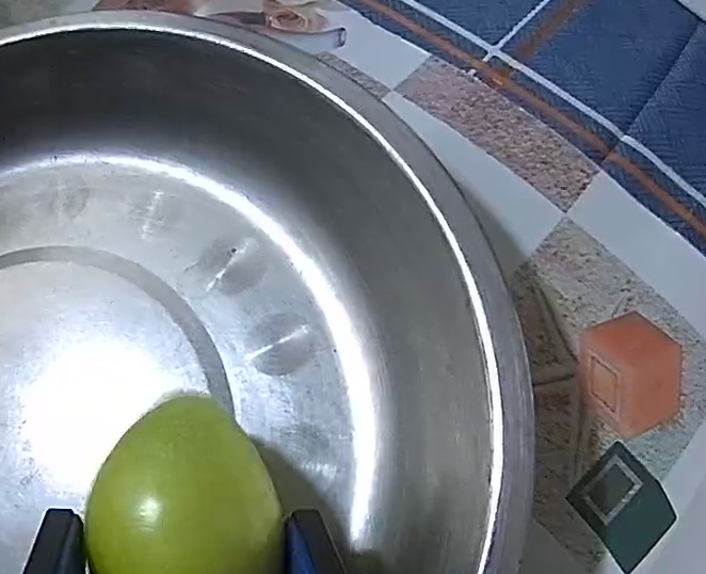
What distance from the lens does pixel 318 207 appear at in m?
0.16

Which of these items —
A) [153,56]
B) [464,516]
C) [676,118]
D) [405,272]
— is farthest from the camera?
[676,118]

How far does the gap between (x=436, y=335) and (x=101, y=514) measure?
7.5cm

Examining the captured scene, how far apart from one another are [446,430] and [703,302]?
0.09 meters

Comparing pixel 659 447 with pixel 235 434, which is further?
pixel 659 447

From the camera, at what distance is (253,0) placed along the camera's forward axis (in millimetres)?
211

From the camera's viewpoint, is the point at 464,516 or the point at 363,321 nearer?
the point at 464,516

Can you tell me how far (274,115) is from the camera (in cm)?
15.9

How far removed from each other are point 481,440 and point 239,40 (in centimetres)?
11.2

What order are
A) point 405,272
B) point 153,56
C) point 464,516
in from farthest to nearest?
1. point 153,56
2. point 405,272
3. point 464,516

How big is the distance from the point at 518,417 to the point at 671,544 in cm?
6.1

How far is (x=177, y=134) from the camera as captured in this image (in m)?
0.17

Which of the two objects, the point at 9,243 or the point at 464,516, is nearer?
the point at 464,516

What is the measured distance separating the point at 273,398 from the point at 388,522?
4.0cm

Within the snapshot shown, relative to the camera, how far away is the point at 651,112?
19.1 centimetres

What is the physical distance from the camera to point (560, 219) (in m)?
0.17

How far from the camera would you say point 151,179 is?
176 mm

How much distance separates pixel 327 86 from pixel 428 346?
0.208 ft

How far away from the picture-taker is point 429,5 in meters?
0.21

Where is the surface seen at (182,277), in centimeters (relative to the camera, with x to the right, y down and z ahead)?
(-4.4, -0.3, 16.5)

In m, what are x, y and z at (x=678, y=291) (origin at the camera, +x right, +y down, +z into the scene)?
(0.089, -0.001, 0.162)

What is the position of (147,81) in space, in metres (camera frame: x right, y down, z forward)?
(-0.054, -0.058, 0.169)

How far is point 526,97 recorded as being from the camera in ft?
0.63
